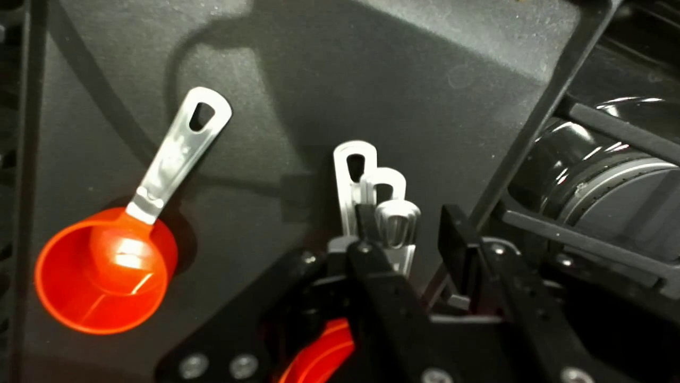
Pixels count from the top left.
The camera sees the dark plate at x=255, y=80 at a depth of 7 inches.
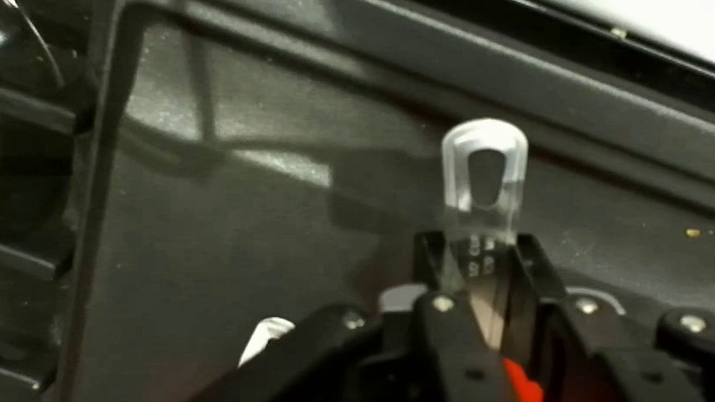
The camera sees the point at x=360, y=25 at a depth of 7 inches.
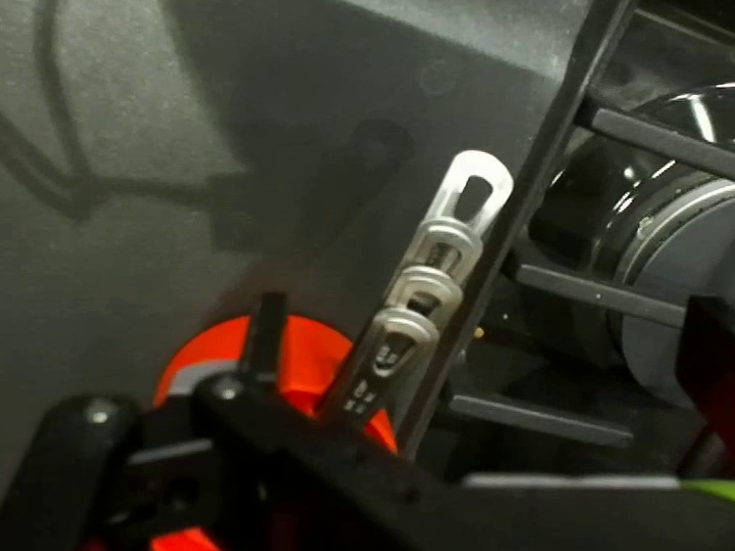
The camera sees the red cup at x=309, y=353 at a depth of 10 inches.
